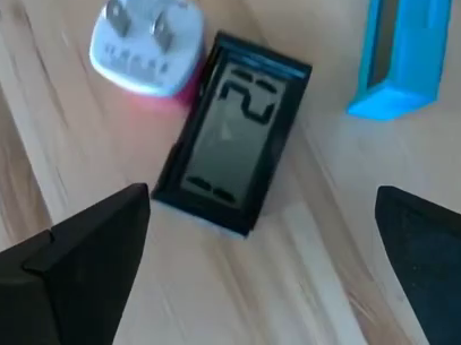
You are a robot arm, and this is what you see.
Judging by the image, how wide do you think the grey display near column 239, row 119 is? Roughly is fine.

Something like 2cm.

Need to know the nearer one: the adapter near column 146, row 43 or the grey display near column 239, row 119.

the adapter

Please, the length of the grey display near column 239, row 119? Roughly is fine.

I'd guess 5cm.

